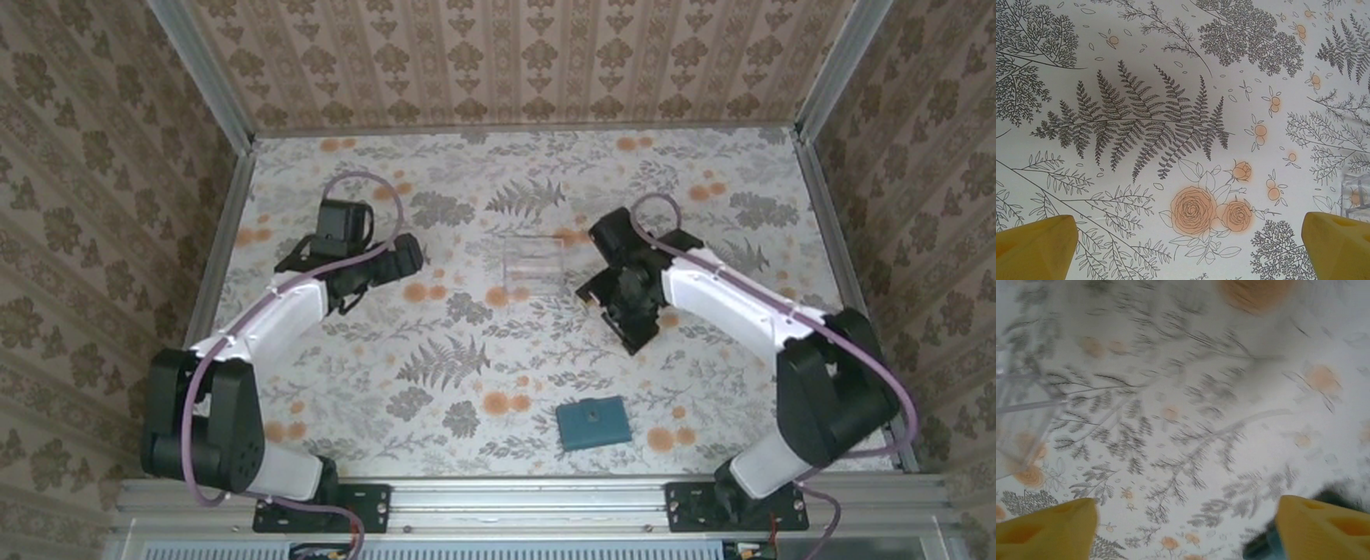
To bring the tool in line with the box at pixel (1020, 425), nudge it left.
Right now, the holder at pixel (1270, 547) is 133 mm from the gripper tips.
Depth-wise, along the approach, the box at pixel (1020, 425) lies in front of the fingers by 108 mm.
